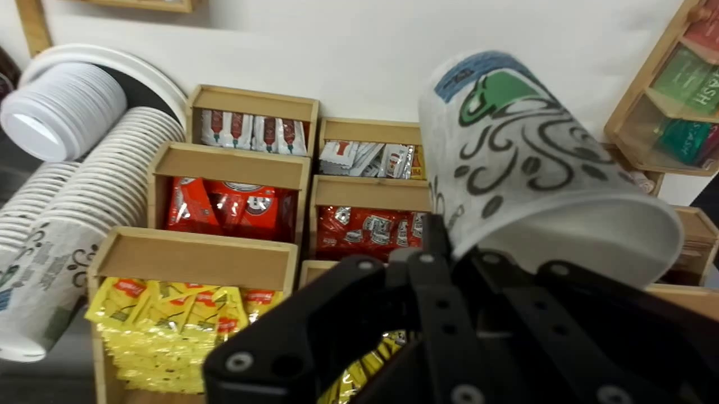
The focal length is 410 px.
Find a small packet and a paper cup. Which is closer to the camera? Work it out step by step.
Small packet: pixel (290, 129), depth: about 56.5 cm
Paper cup: pixel (537, 201), depth: about 12.1 cm
Compare the depths: 12.1 < 56.5
Answer: paper cup
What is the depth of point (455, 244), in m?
0.138
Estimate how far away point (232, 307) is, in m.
0.357
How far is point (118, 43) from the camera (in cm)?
52.1
